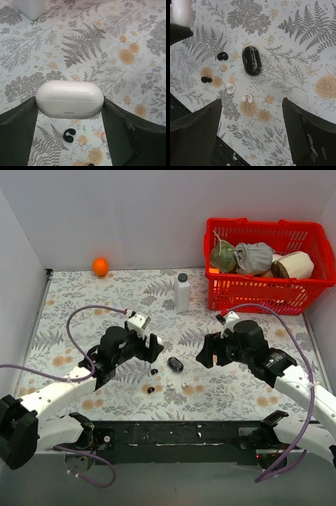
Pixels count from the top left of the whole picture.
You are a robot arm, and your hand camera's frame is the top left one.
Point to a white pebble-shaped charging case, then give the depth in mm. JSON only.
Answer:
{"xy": [70, 99], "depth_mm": 123}

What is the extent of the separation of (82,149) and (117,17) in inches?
14.46

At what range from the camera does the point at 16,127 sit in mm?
86

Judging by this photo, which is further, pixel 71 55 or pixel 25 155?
pixel 71 55

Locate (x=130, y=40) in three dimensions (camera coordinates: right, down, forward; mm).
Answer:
(133, -119, 391)

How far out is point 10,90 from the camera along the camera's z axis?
26.7 cm

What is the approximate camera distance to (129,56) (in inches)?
14.59

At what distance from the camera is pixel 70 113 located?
0.420 ft

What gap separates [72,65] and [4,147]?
10.31 inches

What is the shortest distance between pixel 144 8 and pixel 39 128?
474 millimetres

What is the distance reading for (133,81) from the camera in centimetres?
34.8

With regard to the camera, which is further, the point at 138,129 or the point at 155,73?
the point at 155,73

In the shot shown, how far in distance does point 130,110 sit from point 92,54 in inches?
6.36

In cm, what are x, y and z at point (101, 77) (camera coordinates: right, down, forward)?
(4.3, -1.4, 32.9)

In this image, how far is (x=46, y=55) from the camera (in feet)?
1.026

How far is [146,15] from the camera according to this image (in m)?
0.443

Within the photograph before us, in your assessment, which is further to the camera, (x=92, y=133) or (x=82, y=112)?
(x=92, y=133)

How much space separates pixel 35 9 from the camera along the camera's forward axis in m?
0.310
